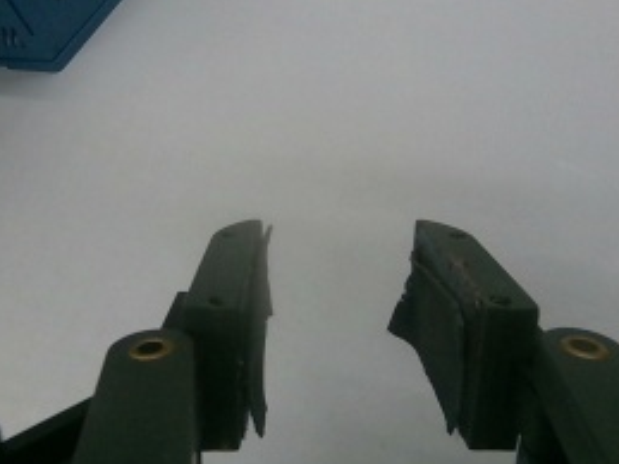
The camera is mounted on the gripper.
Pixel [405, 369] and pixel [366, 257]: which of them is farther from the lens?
pixel [366, 257]
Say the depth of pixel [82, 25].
27.5 cm
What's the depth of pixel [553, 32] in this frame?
21.3 cm
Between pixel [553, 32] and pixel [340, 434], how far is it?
17.9 cm
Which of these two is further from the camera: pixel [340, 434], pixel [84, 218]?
pixel [84, 218]
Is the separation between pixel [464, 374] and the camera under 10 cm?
yep
